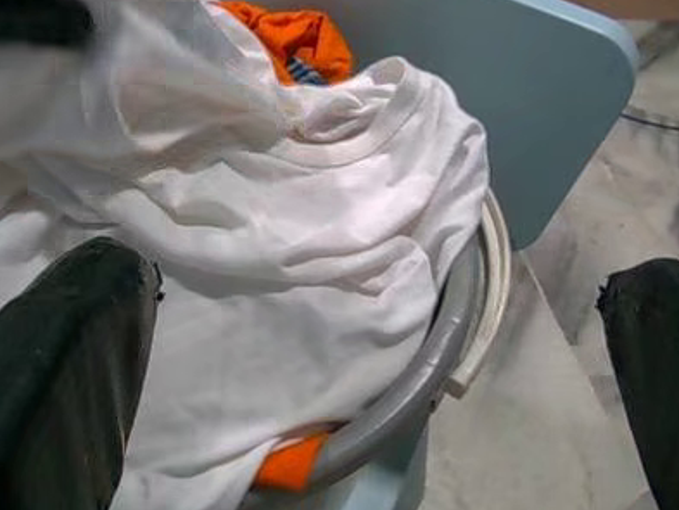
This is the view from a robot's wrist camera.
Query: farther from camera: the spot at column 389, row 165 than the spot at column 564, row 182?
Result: No
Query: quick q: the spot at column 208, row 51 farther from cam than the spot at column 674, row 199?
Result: No
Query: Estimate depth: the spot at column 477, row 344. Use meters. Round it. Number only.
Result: 0.34
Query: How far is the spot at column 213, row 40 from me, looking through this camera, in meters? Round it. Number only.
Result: 0.34
